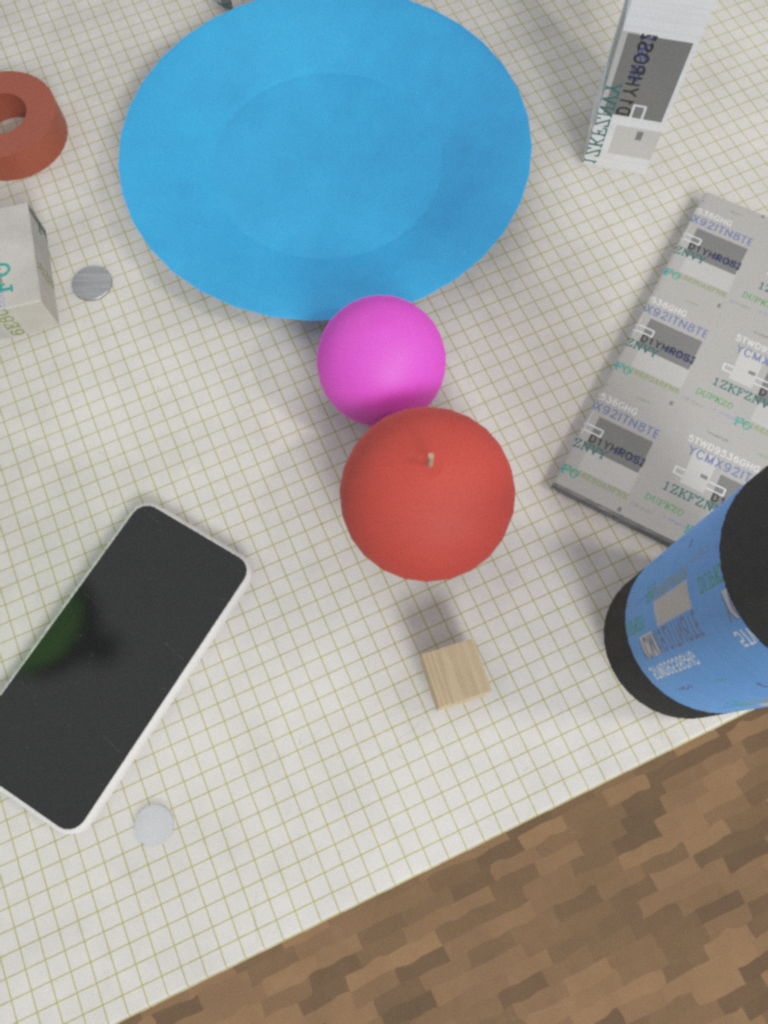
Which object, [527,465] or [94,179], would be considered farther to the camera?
[94,179]

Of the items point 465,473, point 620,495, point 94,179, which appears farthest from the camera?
point 94,179

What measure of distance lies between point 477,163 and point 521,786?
0.354 meters

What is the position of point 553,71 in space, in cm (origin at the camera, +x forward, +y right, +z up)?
(51.0, 11.0, 28.5)

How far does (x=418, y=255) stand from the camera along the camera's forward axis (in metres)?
0.454

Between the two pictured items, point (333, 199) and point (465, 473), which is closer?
point (465, 473)

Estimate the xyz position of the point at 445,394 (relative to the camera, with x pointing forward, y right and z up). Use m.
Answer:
(0.439, 0.034, 0.065)

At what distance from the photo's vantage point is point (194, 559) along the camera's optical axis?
402 mm

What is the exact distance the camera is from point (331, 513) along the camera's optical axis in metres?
0.418

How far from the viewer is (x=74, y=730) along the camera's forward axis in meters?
0.377

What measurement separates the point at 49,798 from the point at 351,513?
0.194 metres

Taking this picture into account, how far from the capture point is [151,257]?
47.0 centimetres

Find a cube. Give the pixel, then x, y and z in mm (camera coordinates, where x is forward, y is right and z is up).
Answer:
[455, 674], at (365, 33, -75)

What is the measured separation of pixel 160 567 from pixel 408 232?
24.1 centimetres

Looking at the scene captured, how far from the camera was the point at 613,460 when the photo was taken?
0.413 meters

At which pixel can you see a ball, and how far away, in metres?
(380, 358), 0.375 metres

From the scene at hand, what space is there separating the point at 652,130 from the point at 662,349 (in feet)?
0.425

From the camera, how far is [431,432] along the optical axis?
0.350m

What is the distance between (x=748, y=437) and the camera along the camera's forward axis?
0.416 metres
